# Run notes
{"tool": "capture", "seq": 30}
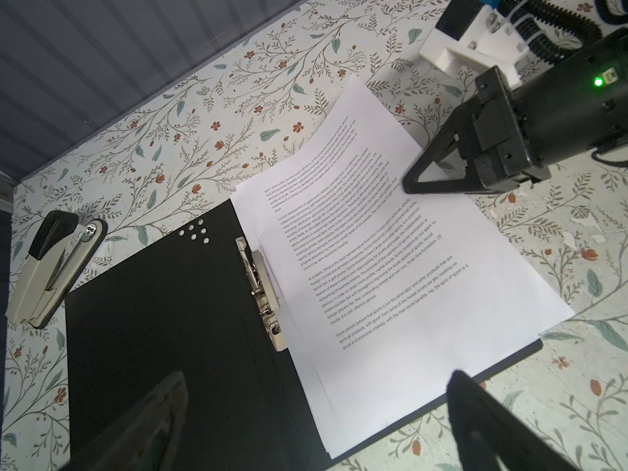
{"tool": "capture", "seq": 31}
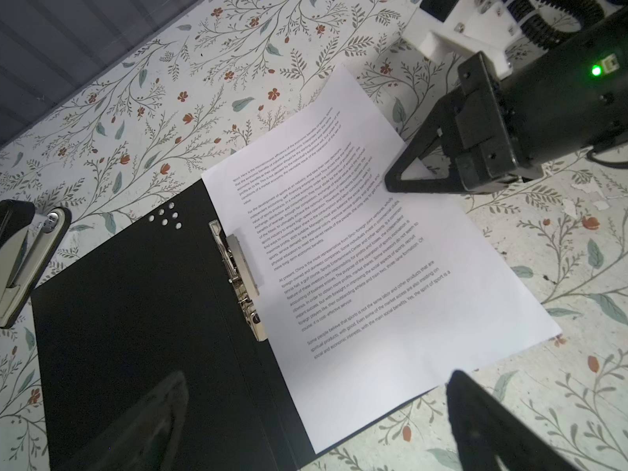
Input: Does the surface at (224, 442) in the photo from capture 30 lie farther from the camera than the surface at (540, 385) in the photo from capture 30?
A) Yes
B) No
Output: A
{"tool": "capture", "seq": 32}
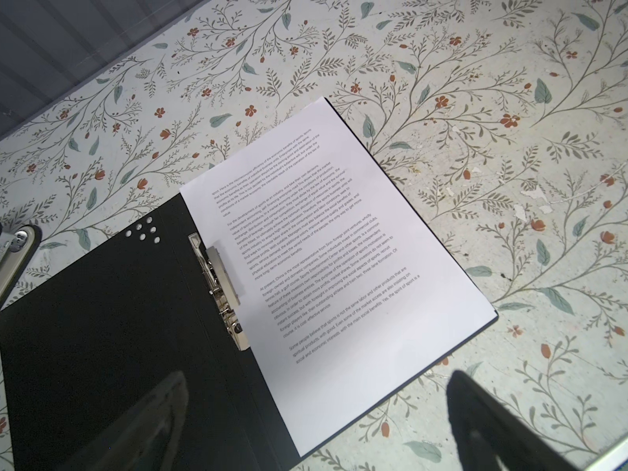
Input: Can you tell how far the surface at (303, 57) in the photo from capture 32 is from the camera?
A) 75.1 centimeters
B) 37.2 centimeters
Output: B
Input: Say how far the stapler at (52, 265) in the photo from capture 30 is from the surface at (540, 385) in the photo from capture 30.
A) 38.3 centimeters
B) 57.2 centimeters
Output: B
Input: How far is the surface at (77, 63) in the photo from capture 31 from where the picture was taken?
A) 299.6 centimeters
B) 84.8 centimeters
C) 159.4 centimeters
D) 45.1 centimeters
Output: D
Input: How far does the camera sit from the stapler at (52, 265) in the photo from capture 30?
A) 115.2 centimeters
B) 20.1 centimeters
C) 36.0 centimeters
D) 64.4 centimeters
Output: C
